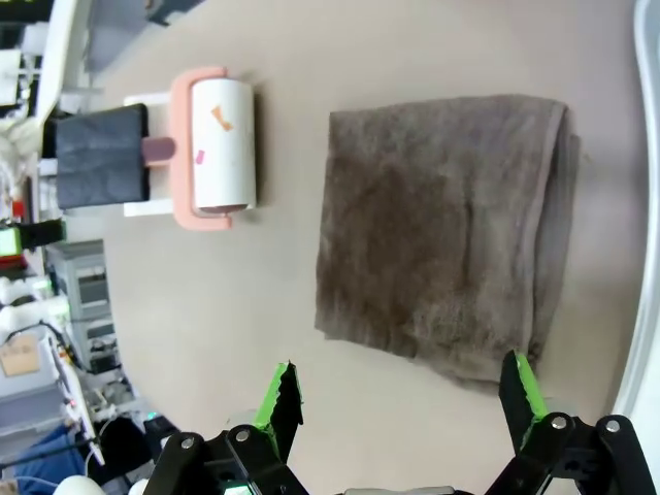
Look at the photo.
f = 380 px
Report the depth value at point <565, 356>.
~174 mm
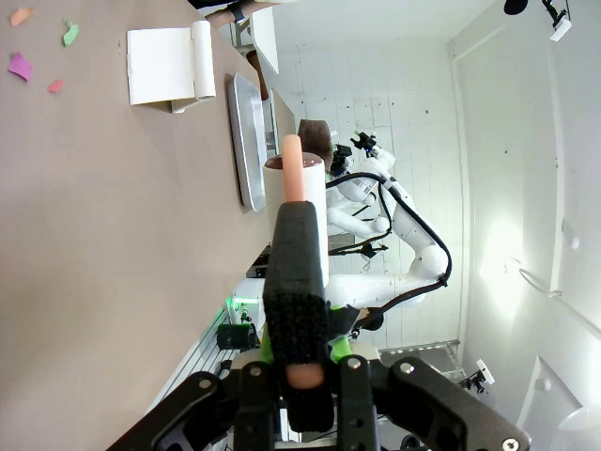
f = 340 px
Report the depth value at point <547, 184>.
~2156 mm
